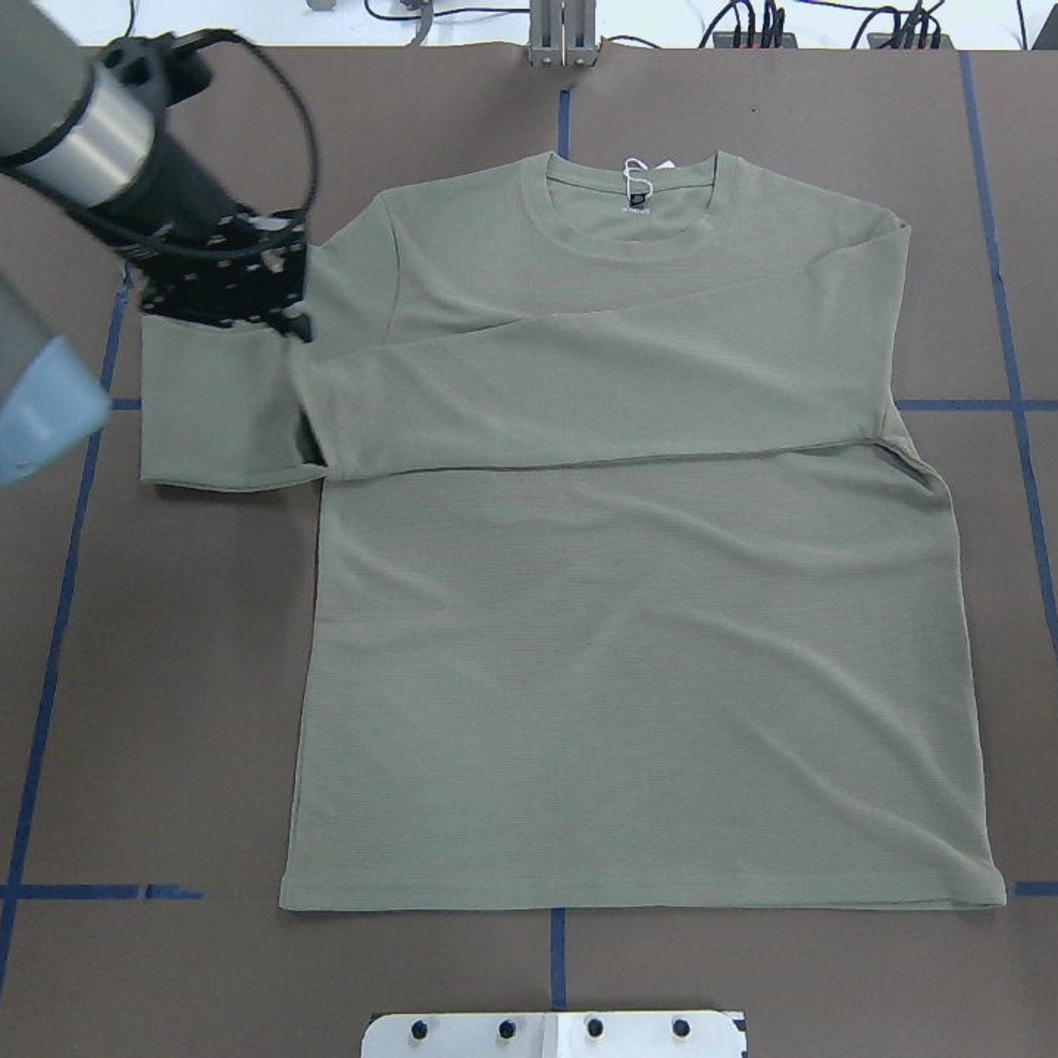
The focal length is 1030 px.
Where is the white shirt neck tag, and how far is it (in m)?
(637, 188), 0.975 m
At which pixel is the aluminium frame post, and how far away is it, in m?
(563, 33), 0.992 m
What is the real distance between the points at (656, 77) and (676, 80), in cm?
2.1
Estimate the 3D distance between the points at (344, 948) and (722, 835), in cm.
28.7
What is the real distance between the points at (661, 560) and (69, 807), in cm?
49.2
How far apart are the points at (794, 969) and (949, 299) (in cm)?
59.3
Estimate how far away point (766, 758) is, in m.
0.788
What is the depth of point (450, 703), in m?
0.802
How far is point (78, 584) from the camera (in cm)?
83.0
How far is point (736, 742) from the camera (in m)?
0.793
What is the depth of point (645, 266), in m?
0.945
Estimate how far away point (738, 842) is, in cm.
76.8
